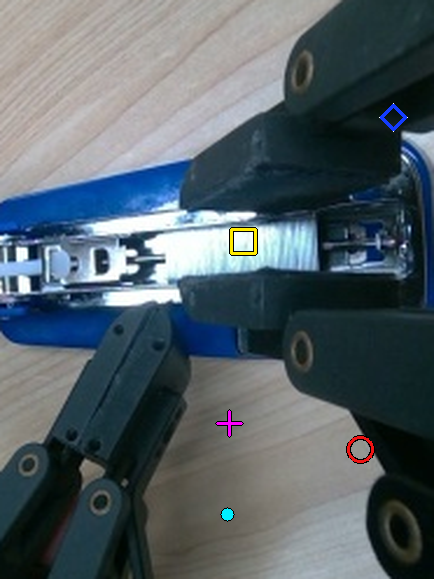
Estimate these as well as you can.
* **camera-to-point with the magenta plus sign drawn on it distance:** 15.2 centimetres.
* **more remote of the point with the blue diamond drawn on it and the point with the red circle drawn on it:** The point with the red circle drawn on it.
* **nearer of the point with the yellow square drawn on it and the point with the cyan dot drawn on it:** The point with the yellow square drawn on it.
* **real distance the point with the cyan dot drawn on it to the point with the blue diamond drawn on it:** 12.6 centimetres.
